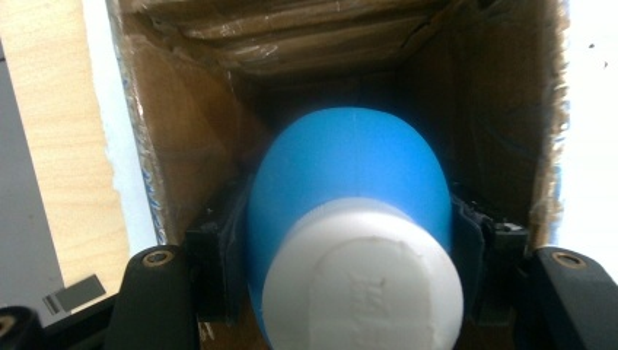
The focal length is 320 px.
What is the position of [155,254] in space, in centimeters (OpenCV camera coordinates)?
(-3.4, 1.7, 6.9)

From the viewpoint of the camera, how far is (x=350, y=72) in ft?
0.675

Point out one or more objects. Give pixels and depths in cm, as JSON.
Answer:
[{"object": "white cap", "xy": [363, 280], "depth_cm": 5.4}]

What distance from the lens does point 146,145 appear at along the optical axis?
0.268 feet

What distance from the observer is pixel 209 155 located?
9.5 centimetres

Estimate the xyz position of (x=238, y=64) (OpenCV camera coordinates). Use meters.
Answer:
(-0.033, -0.052, 0.147)

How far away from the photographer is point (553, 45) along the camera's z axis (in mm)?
72

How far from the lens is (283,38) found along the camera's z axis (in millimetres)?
125

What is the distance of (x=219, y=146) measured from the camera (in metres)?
0.115

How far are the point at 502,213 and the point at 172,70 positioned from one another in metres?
0.100

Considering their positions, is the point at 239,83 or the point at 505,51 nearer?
the point at 505,51

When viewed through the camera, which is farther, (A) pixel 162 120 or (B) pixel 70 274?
(B) pixel 70 274

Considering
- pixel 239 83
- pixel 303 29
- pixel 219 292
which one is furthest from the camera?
pixel 239 83

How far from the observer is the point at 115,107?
10.11 inches

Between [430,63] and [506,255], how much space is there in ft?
0.346

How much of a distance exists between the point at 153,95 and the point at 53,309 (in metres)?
0.343

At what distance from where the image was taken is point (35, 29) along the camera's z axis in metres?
0.264

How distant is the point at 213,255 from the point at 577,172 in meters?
0.279
